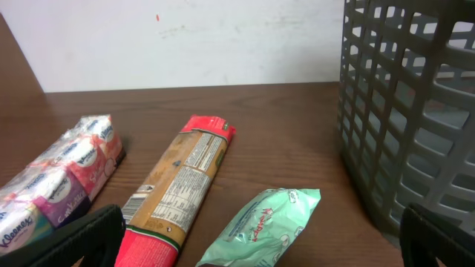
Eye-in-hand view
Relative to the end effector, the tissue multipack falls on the left.
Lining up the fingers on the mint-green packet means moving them 0.028 m right and 0.102 m down.
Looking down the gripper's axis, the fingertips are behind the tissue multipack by 0.148 m.
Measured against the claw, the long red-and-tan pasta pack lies left.
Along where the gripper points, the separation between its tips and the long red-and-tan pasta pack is 0.167 m.
